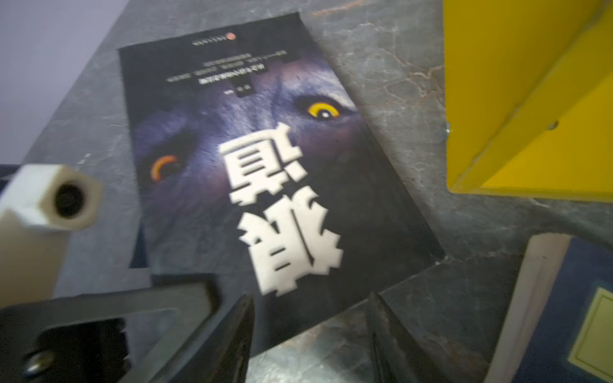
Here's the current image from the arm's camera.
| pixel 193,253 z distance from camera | 5 inches. |
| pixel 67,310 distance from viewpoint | 4 inches. |
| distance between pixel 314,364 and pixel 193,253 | 4 inches. |
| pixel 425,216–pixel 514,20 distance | 4 inches. |
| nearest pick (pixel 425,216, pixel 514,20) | Pixel 514,20. |
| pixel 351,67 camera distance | 7 inches. |
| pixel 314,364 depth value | 5 inches. |
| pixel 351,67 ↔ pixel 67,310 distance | 9 inches. |
